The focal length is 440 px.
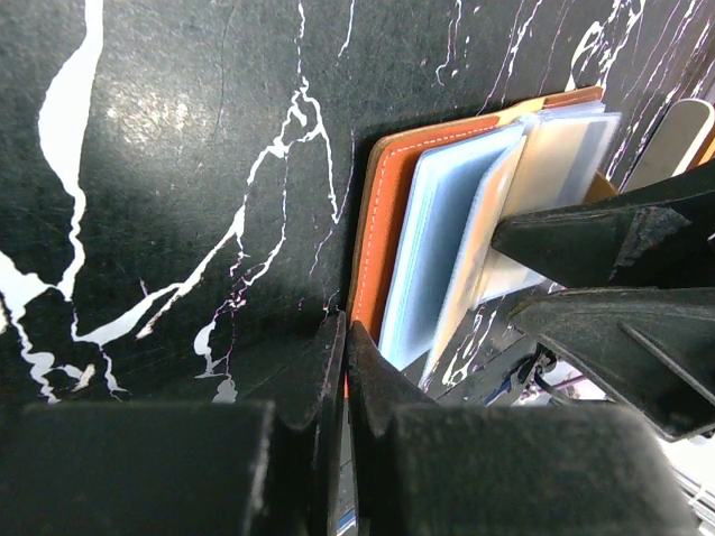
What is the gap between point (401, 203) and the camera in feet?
0.421

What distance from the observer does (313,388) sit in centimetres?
8.5

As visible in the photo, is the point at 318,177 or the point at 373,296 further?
the point at 373,296

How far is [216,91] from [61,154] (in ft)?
0.093

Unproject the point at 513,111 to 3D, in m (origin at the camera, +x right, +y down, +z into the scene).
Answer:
(0.055, -0.055, 0.155)

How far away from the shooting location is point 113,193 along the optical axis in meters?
0.077

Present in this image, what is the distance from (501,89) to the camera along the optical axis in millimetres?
152

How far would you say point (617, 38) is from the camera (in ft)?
0.664

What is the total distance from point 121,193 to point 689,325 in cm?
16.9

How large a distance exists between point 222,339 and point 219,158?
4.9cm

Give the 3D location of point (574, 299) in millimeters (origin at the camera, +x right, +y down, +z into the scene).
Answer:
(73, 11, 148)

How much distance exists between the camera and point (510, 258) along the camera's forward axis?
211 millimetres

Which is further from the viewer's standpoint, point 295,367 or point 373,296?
point 373,296

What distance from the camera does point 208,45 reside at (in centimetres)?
7.6

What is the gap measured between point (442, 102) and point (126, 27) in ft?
0.297

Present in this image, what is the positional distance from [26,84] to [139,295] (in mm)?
43

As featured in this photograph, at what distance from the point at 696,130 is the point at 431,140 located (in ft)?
1.032

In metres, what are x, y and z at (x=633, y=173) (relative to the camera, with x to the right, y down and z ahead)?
(0.222, -0.076, 0.354)

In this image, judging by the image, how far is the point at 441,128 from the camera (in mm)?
126

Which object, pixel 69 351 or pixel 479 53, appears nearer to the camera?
pixel 69 351

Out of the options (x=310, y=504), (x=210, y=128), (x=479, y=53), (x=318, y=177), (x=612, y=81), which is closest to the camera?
(x=310, y=504)

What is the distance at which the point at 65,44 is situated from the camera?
0.062 meters

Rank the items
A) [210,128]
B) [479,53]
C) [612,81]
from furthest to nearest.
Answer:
[612,81] > [479,53] > [210,128]
